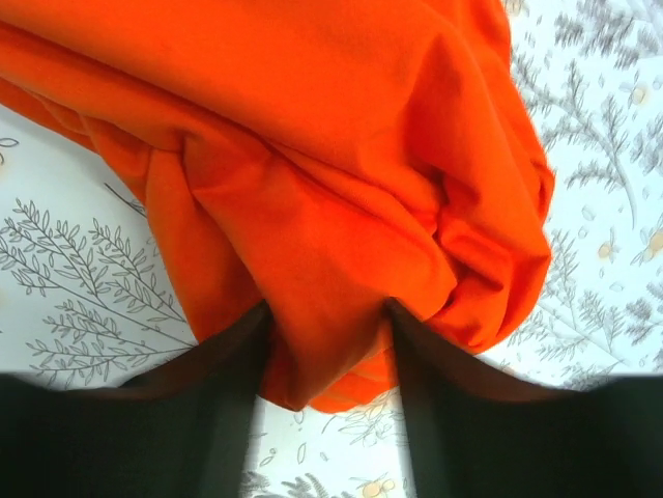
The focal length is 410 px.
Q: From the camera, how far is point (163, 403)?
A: 5.5 cm
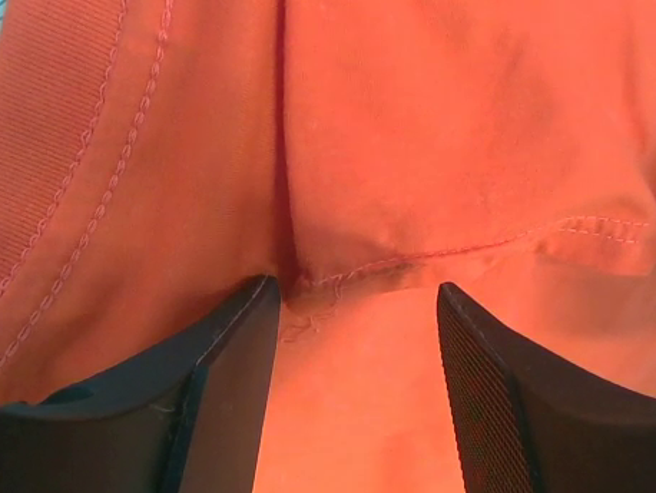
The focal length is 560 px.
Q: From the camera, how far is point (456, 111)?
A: 14.3 cm
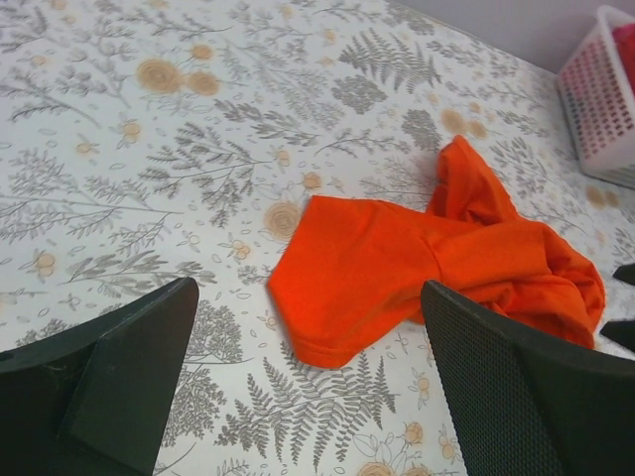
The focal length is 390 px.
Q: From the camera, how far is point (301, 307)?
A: 32.4 cm
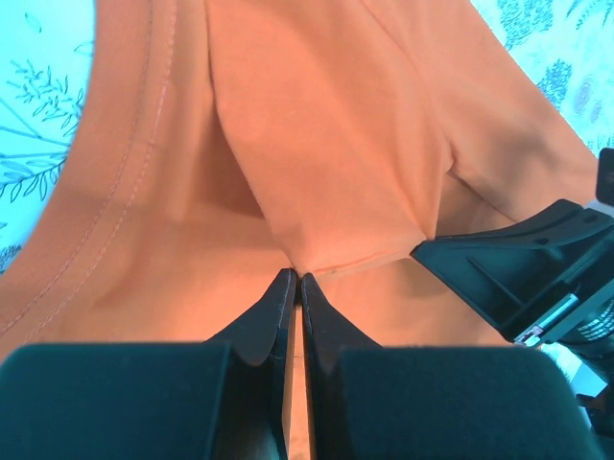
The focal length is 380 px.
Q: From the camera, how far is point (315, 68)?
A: 18.1 cm
